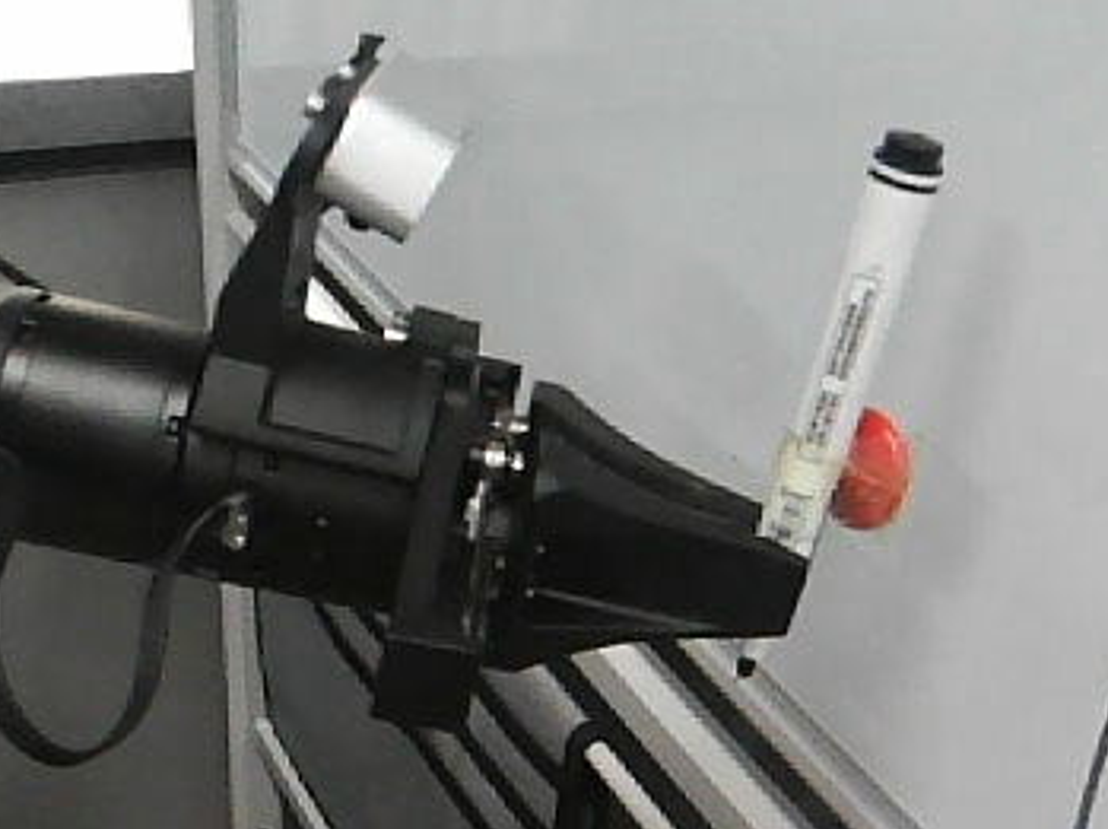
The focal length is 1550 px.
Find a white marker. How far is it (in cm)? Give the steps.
Location: (906, 169)
Edges: (783, 543), (919, 133)
Size in the image = sqrt((919 - 783)^2 + (543 - 133)^2) = 432 px
Real size: about 9.3 cm
Distance = focal length * real size / size in the image = 1550 * 9.3 / 432 = 33.4 cm
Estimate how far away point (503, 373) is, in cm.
39.3
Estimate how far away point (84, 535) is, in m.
0.336
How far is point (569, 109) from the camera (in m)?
0.537
